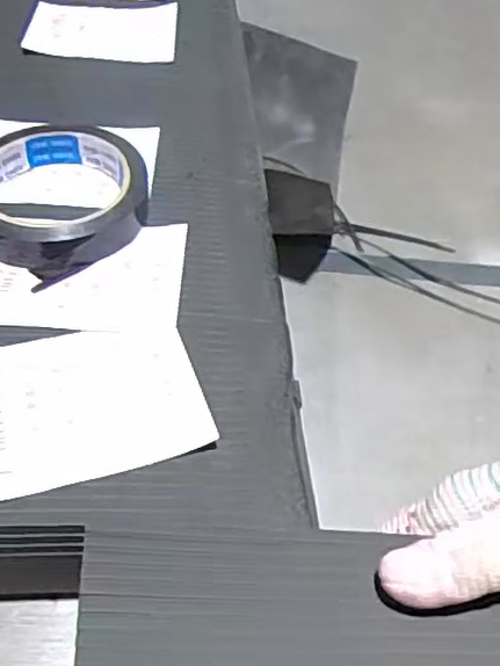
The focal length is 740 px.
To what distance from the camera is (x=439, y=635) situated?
25.9 centimetres

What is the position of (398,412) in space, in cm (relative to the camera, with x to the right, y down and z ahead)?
(27.4, 14.7, 137.6)

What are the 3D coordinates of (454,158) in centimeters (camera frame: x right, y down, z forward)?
(51.4, -44.0, 186.0)

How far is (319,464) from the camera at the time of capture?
130.9cm

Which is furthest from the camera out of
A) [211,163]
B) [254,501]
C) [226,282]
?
[211,163]

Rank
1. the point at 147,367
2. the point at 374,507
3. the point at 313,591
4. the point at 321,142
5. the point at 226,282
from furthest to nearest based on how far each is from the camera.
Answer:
the point at 321,142
the point at 374,507
the point at 226,282
the point at 147,367
the point at 313,591

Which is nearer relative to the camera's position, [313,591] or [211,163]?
[313,591]

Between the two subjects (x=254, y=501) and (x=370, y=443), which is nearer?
(x=254, y=501)

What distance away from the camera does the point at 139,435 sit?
30.3cm

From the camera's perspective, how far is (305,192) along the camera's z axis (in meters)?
1.456

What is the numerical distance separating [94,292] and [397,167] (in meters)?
1.579

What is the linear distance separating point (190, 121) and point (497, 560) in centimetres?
32.4

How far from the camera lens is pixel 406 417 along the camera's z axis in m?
1.372

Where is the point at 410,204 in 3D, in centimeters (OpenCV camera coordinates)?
(37.7, -30.3, 174.1)

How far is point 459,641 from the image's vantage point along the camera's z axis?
0.260 metres

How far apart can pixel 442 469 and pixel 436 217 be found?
0.677 metres

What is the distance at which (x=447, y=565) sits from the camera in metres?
0.251

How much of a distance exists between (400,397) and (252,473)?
1.136 meters

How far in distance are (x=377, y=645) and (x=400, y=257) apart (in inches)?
55.35

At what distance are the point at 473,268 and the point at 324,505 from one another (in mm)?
647

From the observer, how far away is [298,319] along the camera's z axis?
1.480 metres

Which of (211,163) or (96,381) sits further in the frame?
(211,163)

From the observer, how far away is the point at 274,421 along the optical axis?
0.321 meters
